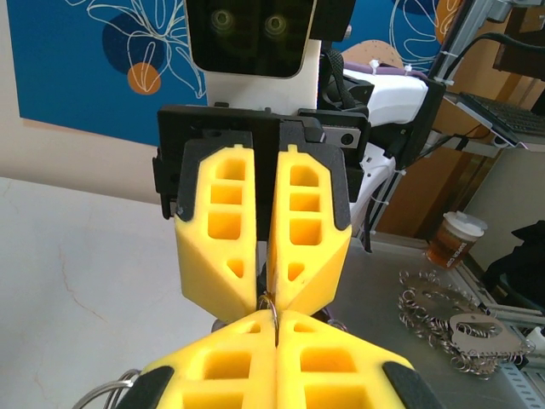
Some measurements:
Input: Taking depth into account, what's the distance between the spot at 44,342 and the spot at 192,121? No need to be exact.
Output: 450 mm
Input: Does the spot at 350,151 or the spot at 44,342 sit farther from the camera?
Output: the spot at 44,342
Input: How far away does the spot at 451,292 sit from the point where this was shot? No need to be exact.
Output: 741 mm
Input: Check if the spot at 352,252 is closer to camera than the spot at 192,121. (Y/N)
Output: N
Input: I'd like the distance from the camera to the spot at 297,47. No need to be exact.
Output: 123 mm
